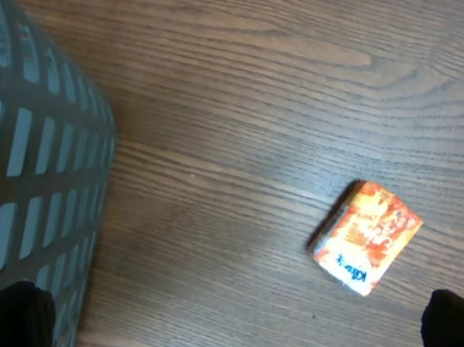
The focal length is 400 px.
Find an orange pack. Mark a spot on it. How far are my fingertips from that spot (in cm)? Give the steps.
Where the fingertips would meet: at (231, 307), depth ≈ 9.5 cm
Orange pack: at (372, 225), depth ≈ 30.3 cm
Forward = object depth - fingertip depth = 30.3 - 9.5 = 20.8 cm
Right of the fingertips ≈ 10.6 cm
Down from the fingertips ≈ 1.1 cm
Distance = sqrt(forward^2 + right^2 + down^2) = sqrt(20.8^2 + 10.6^2 + 1.1^2) = 23.4 cm
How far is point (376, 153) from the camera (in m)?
0.330
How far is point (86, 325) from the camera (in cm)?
33.6
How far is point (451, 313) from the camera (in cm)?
8.4
